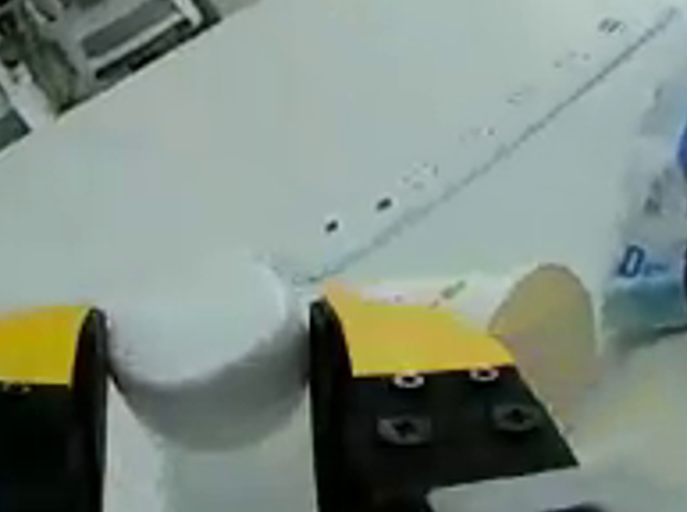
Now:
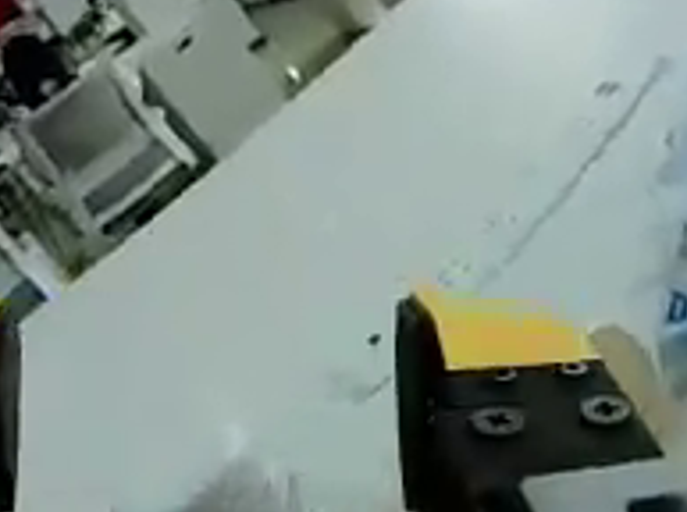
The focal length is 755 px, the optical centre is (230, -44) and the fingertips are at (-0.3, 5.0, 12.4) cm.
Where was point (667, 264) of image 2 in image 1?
[630, 215]
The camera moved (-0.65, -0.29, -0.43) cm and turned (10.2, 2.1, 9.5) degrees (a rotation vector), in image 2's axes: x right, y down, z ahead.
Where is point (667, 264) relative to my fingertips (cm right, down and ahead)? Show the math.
Same point in image 1: (630, 215)
Lens distortion: too large to triangulate
Depth by eye ≈ 26.9 cm
Right of the camera ≈ 19.1 cm
Down from the camera ≈ 13.5 cm
From the fingertips = (right, down, depth) − fingertips = (19.1, 13.5, 26.9) − (-0.3, 5.0, 12.4) = (19.4, 8.5, 14.5) cm
Between the fingers? no
